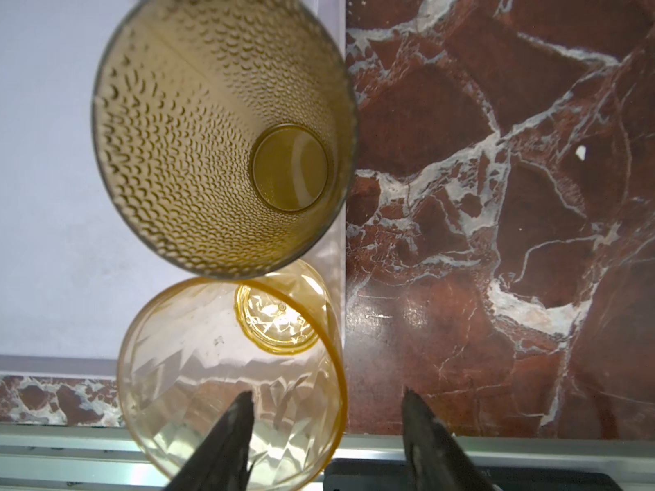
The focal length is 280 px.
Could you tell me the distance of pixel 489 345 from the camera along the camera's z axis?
185 mm

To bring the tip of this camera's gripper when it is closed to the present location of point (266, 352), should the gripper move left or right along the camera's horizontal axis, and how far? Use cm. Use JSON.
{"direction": "left", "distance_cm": 3.9}

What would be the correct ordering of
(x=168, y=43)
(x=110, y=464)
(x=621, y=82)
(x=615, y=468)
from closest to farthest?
1. (x=168, y=43)
2. (x=621, y=82)
3. (x=615, y=468)
4. (x=110, y=464)

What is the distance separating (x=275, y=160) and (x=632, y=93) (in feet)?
0.674

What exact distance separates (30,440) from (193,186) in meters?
0.277

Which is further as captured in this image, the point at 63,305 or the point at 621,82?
the point at 63,305

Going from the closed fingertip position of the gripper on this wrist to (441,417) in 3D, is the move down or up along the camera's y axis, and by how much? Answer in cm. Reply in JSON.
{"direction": "down", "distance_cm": 6.2}

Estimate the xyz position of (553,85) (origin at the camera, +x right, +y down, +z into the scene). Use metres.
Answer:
(0.128, -0.085, 0.160)

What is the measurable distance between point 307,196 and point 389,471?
0.618ft

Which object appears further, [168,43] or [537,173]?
[537,173]

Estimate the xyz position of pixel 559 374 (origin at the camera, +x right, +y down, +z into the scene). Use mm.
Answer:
(153, 80, 184)

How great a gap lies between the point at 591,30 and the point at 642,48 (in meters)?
0.029

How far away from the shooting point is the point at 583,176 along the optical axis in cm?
16.6

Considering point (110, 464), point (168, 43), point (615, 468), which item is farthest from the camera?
point (110, 464)

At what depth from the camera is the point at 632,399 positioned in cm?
18.3

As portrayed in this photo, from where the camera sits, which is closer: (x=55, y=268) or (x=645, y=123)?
(x=645, y=123)

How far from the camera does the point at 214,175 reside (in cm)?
13.2

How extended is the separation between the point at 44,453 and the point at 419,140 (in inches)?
14.60

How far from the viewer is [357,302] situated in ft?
0.611

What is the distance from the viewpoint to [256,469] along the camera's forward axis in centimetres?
11.0

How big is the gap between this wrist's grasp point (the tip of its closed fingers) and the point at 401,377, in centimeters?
11.7

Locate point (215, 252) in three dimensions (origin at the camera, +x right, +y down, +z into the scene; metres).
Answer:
(-0.039, 0.002, 0.096)

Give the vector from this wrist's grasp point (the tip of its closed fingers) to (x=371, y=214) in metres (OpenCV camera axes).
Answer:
(0.030, -0.070, 0.083)

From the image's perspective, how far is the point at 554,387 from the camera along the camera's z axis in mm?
186

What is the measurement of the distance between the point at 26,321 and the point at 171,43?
24.2 cm

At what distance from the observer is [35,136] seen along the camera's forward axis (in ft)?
0.598

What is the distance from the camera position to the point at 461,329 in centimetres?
18.4
